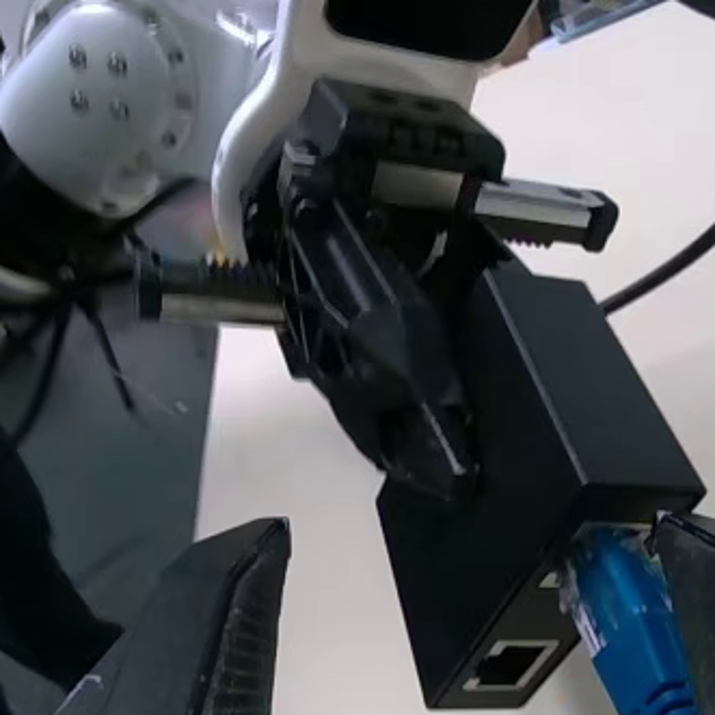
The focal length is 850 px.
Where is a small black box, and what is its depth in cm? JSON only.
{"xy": [538, 469], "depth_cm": 11.0}
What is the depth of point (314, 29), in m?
0.159
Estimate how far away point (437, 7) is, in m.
0.159
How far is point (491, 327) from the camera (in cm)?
12.5
